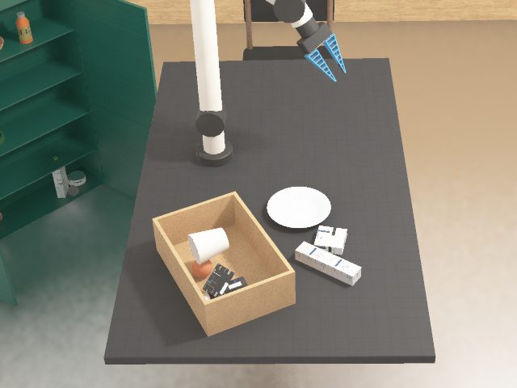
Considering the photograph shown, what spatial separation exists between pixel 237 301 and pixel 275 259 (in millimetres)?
184

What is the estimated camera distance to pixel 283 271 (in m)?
2.486

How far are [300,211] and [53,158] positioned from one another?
1.770 m

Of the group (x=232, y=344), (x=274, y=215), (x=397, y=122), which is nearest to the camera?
(x=232, y=344)

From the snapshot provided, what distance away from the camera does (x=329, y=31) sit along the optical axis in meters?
2.741

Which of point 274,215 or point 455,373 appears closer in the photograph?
point 274,215

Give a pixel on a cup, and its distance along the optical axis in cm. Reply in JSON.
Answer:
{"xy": [208, 244], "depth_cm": 251.4}

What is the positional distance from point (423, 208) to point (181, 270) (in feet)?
6.390

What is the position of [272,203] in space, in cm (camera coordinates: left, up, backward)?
(-4.3, -2.8, -281.4)

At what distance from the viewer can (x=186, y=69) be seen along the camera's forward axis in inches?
136.12

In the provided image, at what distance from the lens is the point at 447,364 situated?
11.390 ft

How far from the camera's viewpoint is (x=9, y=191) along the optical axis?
158.84 inches

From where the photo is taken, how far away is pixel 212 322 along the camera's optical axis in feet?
7.898

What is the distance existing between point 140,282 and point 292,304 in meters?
0.436

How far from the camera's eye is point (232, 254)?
2667 millimetres

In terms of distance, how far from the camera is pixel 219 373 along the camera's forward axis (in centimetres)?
348.2

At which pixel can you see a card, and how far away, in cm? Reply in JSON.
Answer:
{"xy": [218, 280], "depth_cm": 249.9}

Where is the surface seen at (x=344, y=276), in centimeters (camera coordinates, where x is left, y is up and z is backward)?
(-23.8, -22.7, -255.0)

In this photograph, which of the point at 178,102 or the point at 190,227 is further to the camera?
the point at 178,102
